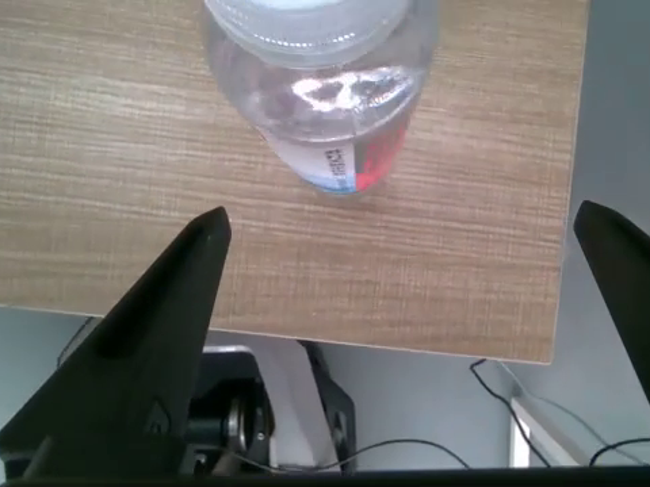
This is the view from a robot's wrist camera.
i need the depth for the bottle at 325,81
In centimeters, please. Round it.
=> Approximately 9 cm.
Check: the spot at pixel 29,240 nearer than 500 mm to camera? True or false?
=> True.
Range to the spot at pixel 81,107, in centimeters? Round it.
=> Approximately 27 cm.
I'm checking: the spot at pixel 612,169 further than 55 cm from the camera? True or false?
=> True.
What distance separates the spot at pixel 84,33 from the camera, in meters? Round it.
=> Approximately 0.27 m.
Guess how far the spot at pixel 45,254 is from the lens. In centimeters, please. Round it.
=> Approximately 28 cm.
